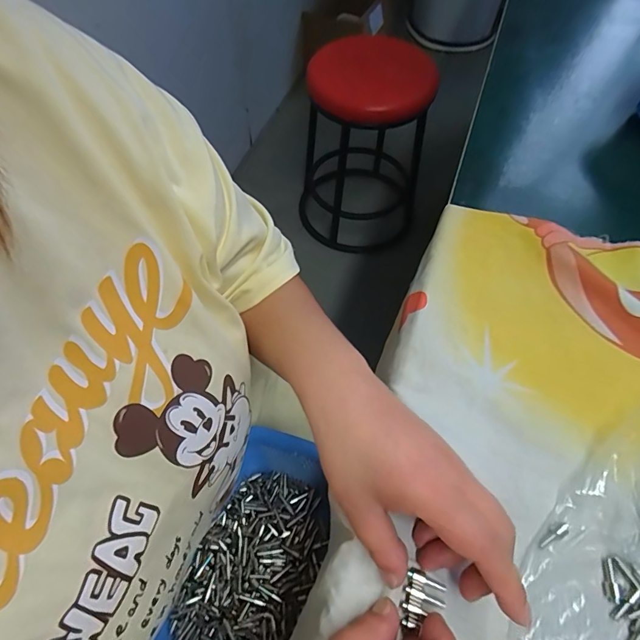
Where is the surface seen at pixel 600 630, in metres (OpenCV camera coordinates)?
(0.156, 0.173, 0.234)

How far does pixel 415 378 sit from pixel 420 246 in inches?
47.35

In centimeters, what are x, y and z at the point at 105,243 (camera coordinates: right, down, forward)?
(-10.6, -3.8, 20.7)

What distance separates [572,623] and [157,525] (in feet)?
0.781

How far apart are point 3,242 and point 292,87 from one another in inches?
73.25

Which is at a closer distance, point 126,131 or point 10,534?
point 10,534

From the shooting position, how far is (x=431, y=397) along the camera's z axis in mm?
303

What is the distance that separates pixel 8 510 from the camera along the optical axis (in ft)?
0.586

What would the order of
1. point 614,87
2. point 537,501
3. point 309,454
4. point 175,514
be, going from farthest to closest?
1. point 614,87
2. point 309,454
3. point 537,501
4. point 175,514

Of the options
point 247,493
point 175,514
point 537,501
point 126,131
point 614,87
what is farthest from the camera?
point 614,87

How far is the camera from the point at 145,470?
0.226 meters

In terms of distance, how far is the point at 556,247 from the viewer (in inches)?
14.31

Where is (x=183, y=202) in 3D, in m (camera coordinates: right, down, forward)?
(-0.077, -0.066, 0.237)

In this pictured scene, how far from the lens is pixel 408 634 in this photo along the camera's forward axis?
22.7cm

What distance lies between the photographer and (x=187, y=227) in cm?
23.9

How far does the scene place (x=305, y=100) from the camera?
174.8 centimetres

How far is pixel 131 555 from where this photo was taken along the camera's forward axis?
217 mm

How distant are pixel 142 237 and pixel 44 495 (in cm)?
12.9

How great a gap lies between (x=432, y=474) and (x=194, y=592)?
0.928 ft

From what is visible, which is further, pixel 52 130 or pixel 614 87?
pixel 614 87

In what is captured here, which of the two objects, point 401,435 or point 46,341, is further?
point 401,435

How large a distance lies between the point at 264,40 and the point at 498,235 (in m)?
1.735

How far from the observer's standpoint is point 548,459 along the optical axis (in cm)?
27.9
